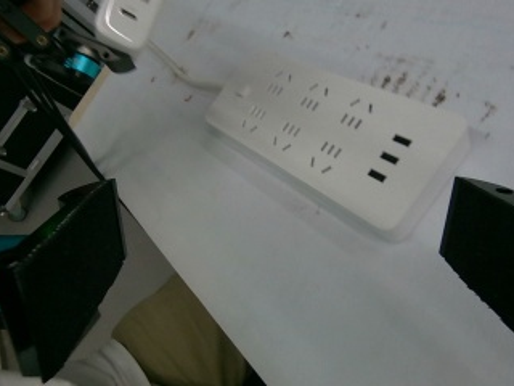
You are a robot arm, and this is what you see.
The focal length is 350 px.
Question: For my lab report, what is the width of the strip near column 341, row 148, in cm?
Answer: 8.5 centimeters.

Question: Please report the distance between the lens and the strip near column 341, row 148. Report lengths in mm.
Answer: 249 millimeters.

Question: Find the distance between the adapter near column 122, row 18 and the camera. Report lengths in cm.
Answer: 19.3 centimeters.

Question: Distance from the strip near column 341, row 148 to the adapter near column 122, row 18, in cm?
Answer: 16.1 centimeters.

